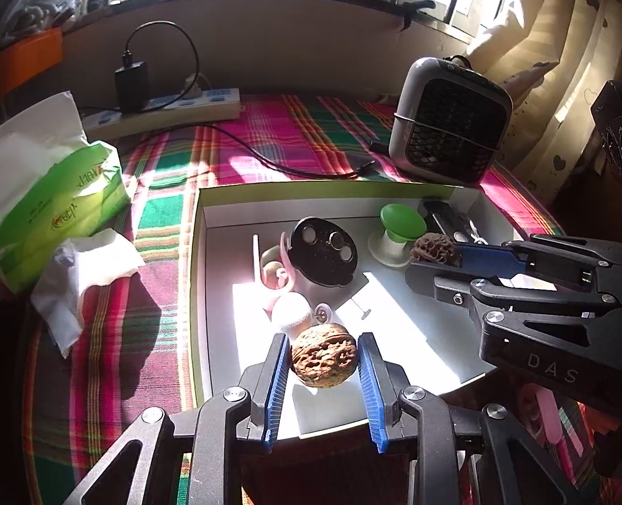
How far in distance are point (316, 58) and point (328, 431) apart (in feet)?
1.820

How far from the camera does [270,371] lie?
91 mm

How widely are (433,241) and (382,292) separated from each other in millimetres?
47

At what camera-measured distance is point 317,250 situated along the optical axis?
6.35 inches

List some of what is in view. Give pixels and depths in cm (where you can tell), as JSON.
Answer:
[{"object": "shallow white box", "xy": [200, 252]}, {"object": "rounded brown walnut", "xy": [323, 354], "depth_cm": 10.6}, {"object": "green tissue pack", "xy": [53, 207]}, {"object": "crumpled tissue", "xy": [83, 274], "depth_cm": 12.2}]

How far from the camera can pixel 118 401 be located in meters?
0.103

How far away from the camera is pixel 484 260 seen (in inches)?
5.48

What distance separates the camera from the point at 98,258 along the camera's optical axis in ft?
0.449

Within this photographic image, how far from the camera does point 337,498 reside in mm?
90

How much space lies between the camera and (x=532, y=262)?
123 mm

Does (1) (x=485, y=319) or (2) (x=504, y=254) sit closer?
(1) (x=485, y=319)

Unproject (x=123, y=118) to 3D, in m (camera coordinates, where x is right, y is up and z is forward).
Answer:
(-0.250, 0.182, 0.274)

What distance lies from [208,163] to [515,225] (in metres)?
0.343

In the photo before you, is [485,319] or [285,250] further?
[285,250]

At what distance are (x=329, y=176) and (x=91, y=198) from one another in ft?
0.668

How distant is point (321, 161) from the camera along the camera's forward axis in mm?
272

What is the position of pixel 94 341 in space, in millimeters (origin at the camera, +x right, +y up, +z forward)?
(-129, -49, 121)

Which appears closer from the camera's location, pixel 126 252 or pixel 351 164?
pixel 126 252
